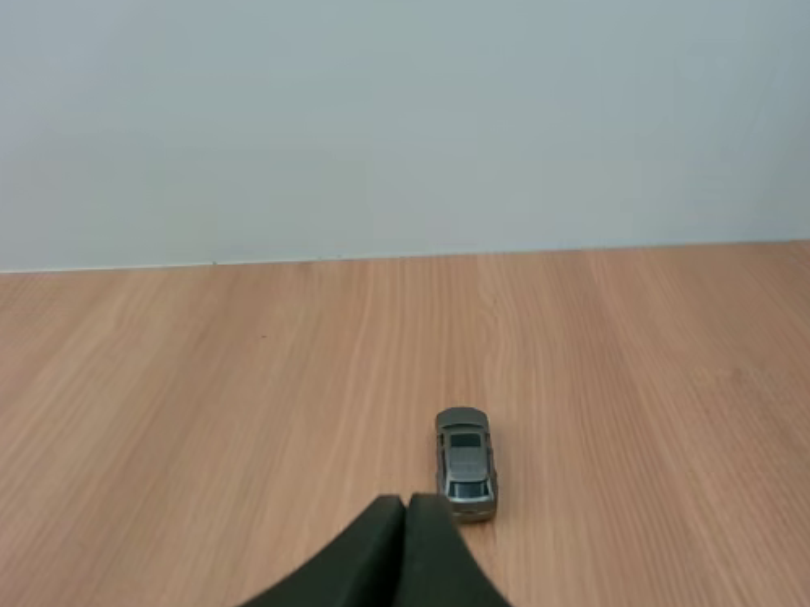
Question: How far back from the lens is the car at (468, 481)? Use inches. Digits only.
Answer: 10.5

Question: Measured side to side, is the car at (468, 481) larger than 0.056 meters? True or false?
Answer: false

